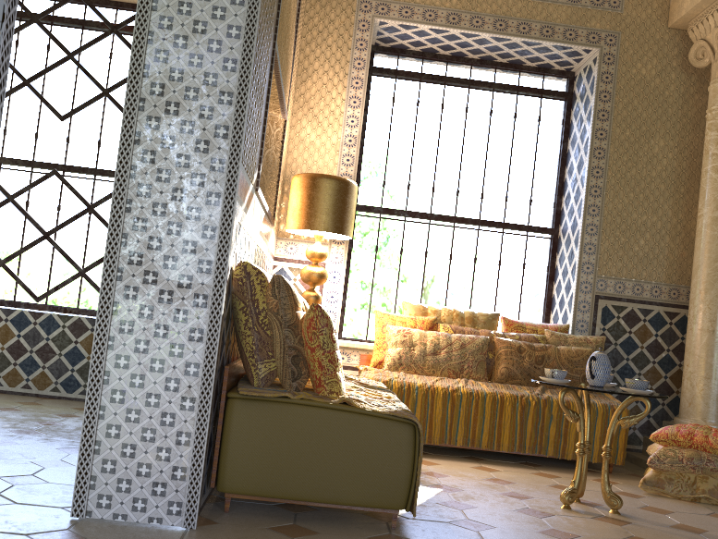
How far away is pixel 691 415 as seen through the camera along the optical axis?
9.09 metres

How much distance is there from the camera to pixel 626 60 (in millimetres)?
10127

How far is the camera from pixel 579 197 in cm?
1019

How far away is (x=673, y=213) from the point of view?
10.0 meters

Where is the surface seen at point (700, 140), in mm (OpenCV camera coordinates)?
(4237, -1602, 10119)

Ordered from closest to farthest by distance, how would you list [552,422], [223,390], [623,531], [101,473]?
[101,473], [223,390], [623,531], [552,422]

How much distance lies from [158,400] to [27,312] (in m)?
5.60

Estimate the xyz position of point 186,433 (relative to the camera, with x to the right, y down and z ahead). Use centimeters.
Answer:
(-99, 93, 467)

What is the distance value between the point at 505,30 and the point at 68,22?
5469mm

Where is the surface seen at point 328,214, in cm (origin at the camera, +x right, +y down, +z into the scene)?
(-32, -59, 867)

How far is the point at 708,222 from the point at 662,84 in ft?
6.48

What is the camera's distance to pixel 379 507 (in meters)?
5.08

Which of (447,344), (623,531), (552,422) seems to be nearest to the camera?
(623,531)

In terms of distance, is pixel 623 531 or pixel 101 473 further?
pixel 623 531

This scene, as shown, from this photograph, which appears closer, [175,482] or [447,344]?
[175,482]

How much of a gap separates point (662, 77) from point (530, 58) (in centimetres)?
167

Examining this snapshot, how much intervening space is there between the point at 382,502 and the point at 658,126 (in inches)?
273

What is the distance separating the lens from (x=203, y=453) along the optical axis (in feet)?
15.2

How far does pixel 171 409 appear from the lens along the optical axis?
467cm

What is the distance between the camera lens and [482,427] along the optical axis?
8.41 m

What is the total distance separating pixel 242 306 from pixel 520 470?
4.04 metres

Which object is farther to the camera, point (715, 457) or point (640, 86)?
point (640, 86)

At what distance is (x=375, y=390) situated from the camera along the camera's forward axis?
264 inches
